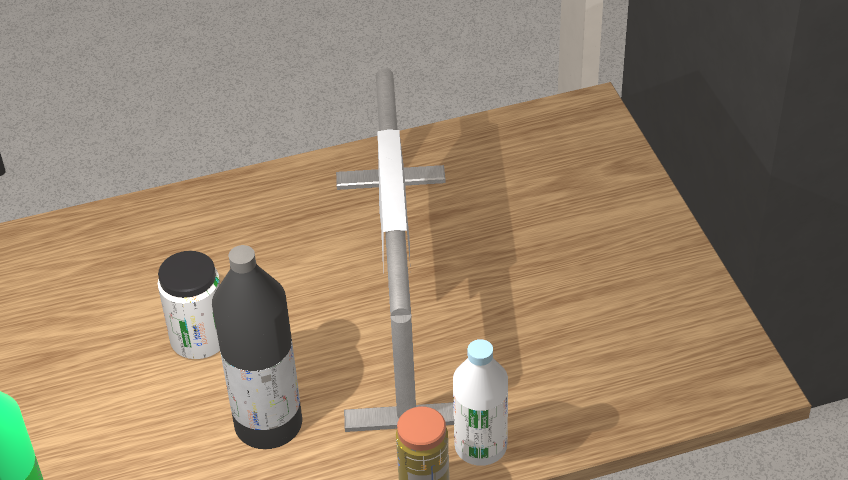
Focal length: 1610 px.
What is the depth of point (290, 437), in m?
2.042
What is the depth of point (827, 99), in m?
2.559
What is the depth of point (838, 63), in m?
2.509
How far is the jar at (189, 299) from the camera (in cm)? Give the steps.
Actual size ≈ 14.7 cm
Opposite edges: (189, 251), (189, 357)
Size in the image = 357 − 251 = 106 px
Depth = focal length × actual size ÷ size in the image = 1610 × 14.7 ÷ 106 = 223.3 cm
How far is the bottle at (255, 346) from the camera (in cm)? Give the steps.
Actual size ≈ 8.6 cm
Opposite edges: (220, 352), (291, 341)
Size in the image = √((291 − 220)² + (352 − 341)²) = 72 px
Depth = focal length × actual size ÷ size in the image = 1610 × 8.6 ÷ 72 = 192.3 cm
